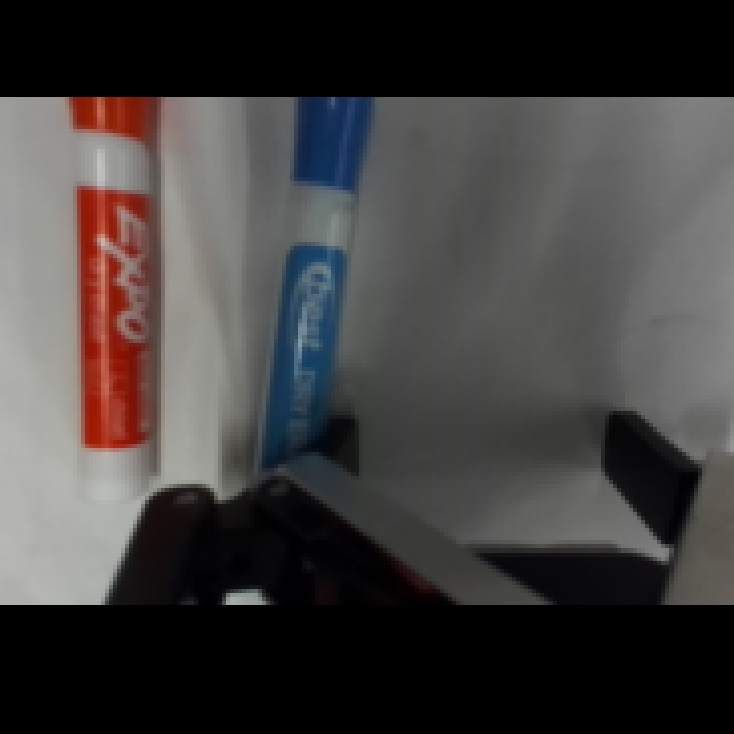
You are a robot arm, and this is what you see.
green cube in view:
no
the blue pen located at (x=312, y=284) z-depth:
12.1 cm
the point at (x=699, y=199) to the red pen located at (x=114, y=304) straight line:
15.4 cm
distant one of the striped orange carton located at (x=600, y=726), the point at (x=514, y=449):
striped orange carton not found
